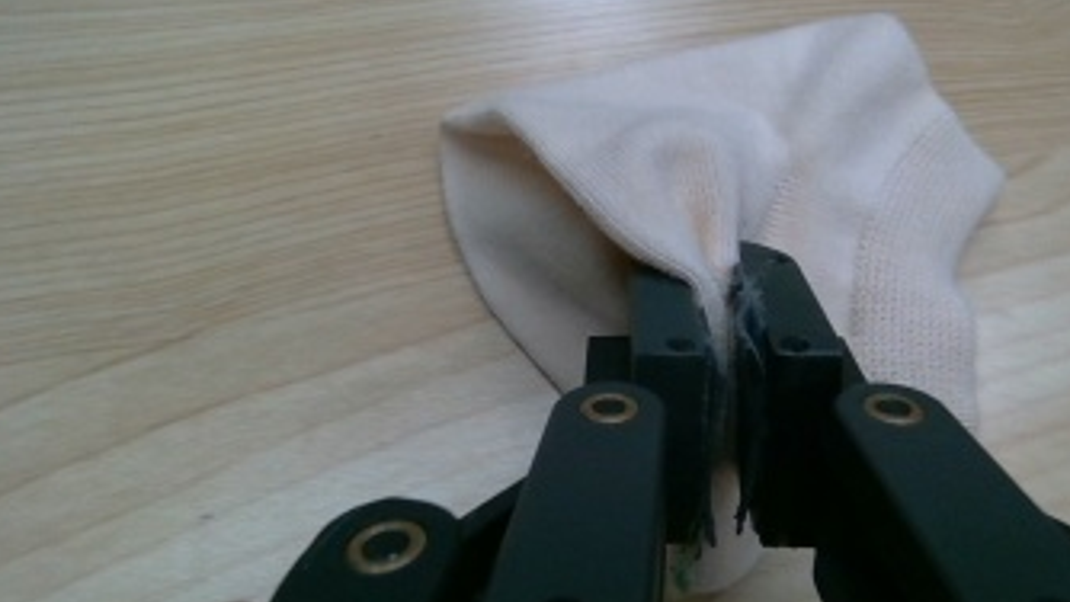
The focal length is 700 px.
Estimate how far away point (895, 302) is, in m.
0.105
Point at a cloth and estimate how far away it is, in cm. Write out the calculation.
Pixel: (780, 139)
Opposite edges: (444, 180), (977, 223)
Apparent size = sqrt((977 - 444)^2 + (223 - 180)^2) = 535 px
True size ≈ 9.5 cm
Depth = focal length * true size / apparent size = 700 * 9.5 / 535 = 12.4 cm
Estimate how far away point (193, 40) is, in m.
0.141
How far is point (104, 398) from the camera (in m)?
0.104
